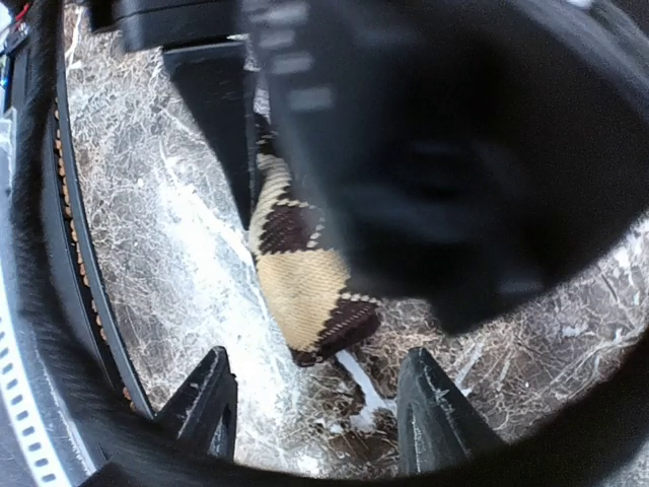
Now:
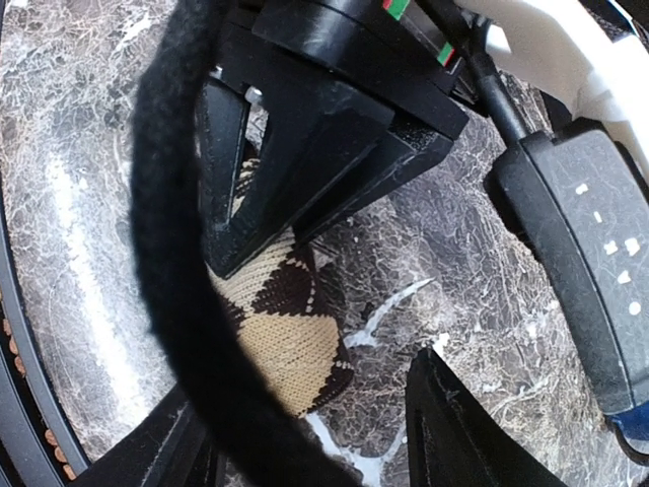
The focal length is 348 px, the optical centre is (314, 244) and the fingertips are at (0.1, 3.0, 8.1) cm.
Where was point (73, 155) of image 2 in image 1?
[131, 163]
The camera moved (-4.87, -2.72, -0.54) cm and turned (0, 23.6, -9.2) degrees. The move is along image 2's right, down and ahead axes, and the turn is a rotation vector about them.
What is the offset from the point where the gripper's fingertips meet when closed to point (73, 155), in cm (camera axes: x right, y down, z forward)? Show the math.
In image 1: (131, 163)
Lens distortion: too large to triangulate
Depth by eye ~ 12.6 cm
Right of the camera ~ -10.7 cm
Down from the camera ~ -4.0 cm
Offset = (right, down, depth) - fingertips = (-10.7, -4.0, 12.6) - (0.1, 3.0, 8.1) = (-10.8, -7.0, 4.5) cm
Between the fingers? no
